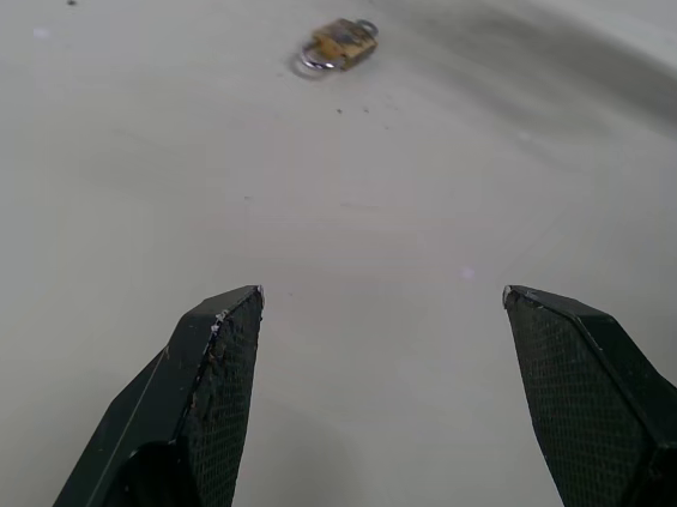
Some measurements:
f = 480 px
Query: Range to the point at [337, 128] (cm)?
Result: 19.5 cm
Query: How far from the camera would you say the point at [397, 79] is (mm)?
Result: 223 mm
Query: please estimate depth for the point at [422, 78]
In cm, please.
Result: 22.9 cm
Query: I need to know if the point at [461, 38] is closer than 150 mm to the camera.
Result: no
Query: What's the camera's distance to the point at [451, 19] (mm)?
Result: 267 mm
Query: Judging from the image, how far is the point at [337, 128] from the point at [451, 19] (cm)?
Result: 12.5 cm
